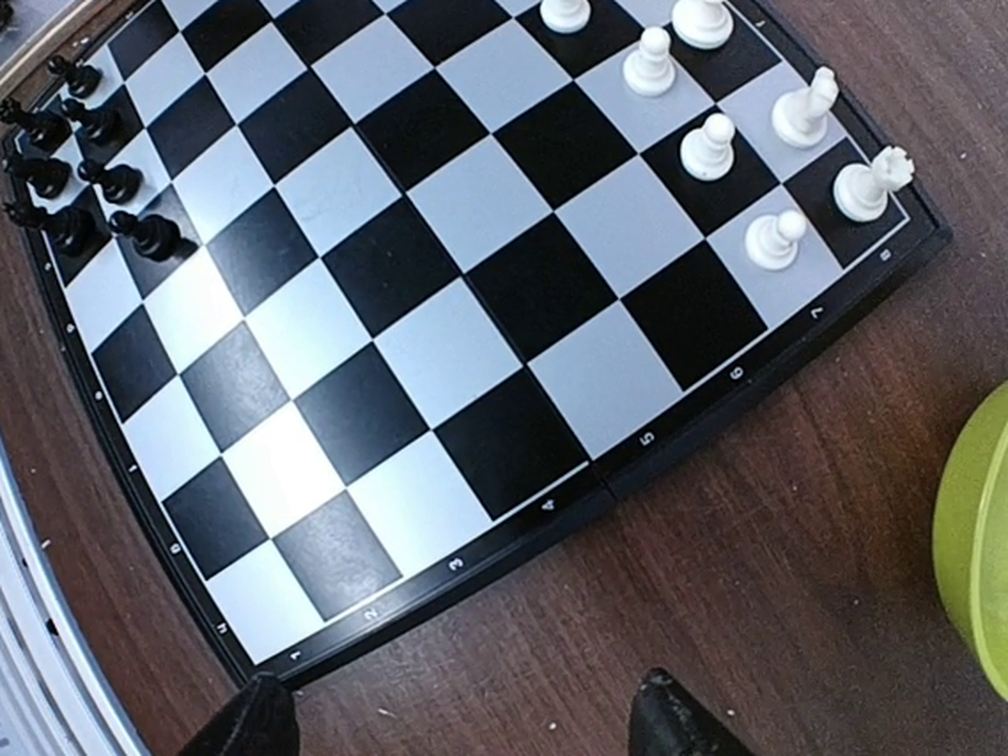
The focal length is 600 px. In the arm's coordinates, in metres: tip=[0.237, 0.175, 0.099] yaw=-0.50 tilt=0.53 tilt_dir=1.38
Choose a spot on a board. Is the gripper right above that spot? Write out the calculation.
Board: at (459, 307)
Going straight down, the gripper lands at: (510, 581)
Gap right in the picture ≈ -0.011 m
Gap up in the picture ≈ 0.083 m
Picture right, in the arm's axes = (cos(yaw), sin(yaw)) = (cos(-0.50), sin(-0.50)) = (0.878, -0.479)
Picture up, in the arm's axes = (-sin(yaw), cos(yaw)) = (0.479, 0.878)
Move = gap right × picture right + gap up × picture up = -0.011 × (0.878, -0.479) + 0.083 × (0.479, 0.878) = (0.030, 0.078) m
Target = tip + move = (0.237, 0.175) + (0.030, 0.078) = (0.267, 0.253) m
Length of the move = √(0.030² + 0.078²) = 0.084 m
Lined up (within 0.02 m)? 0.084 ≥ 0.02, so no
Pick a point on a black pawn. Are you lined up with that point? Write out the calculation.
Black pawn: at (80, 78)
Going straight down, the gripper lands at: (510, 581)
Gap right in the picture ≈ -0.170 m
Gap up in the picture ≈ 0.197 m
Picture right, in the arm's axes = (cos(yaw), sin(yaw)) = (cos(-0.50), sin(-0.50)) = (0.878, -0.479)
Picture up, in the arm's axes = (-sin(yaw), cos(yaw)) = (0.479, 0.878)
Move = gap right × picture right + gap up × picture up = -0.170 × (0.878, -0.479) + 0.197 × (0.479, 0.878) = (-0.055, 0.254) m
Target = tip + move = (0.237, 0.175) + (-0.055, 0.254) = (0.182, 0.429) m
Length of the move = √((-0.055)² + 0.254²) = 0.260 m
Lined up (within 0.02 m)? 0.260 ≥ 0.02, so no
